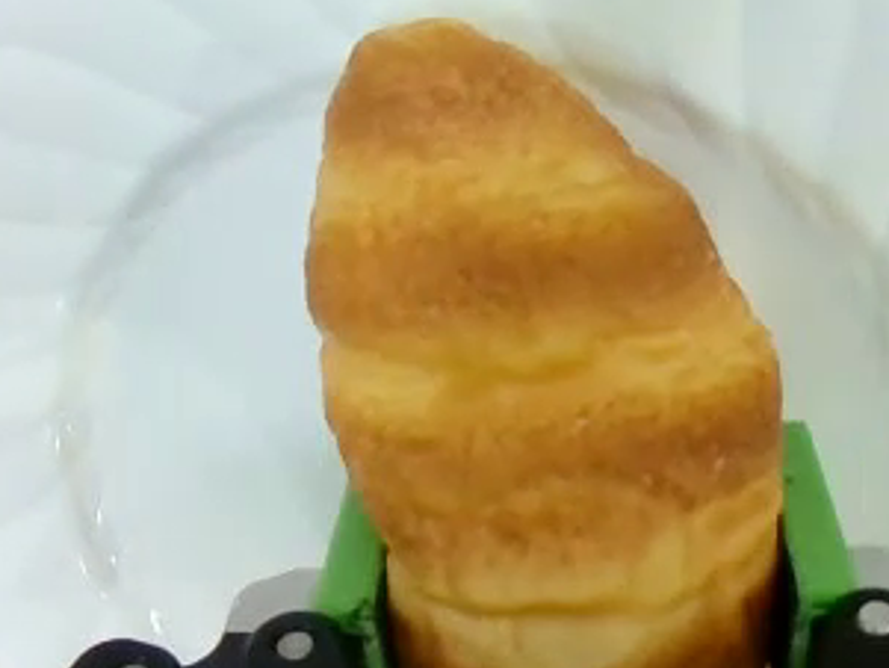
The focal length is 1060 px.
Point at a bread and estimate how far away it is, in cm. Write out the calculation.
Location: (536, 365)
Endpoints: (345, 468), (780, 402)
Size in the image = sqrt((780 - 345)**2 + (468 - 402)**2) = 440 px
True size ~ 4.9 cm
Distance from the camera = focal length * true size / size in the image = 1060 * 4.9 / 440 = 11.8 cm
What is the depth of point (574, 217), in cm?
11.3
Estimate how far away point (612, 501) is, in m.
0.106
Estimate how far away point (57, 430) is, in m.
0.166
